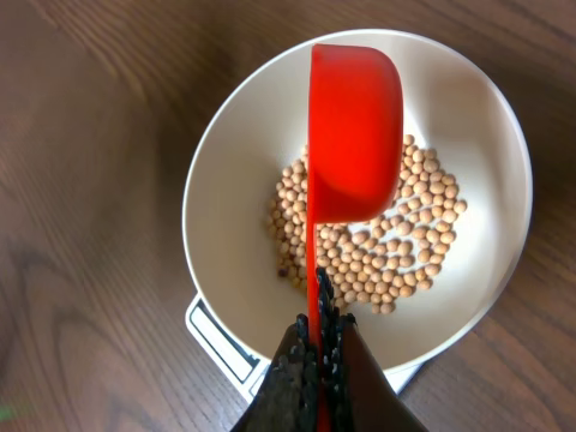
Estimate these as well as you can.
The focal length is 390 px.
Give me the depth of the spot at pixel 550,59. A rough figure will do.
25cm

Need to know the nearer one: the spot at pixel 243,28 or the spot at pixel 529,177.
The spot at pixel 529,177

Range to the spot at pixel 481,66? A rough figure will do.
26cm

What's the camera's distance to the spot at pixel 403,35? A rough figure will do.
18cm

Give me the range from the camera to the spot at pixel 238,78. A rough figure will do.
36cm

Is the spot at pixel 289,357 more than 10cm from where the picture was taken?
No

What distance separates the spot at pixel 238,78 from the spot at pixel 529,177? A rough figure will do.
28cm

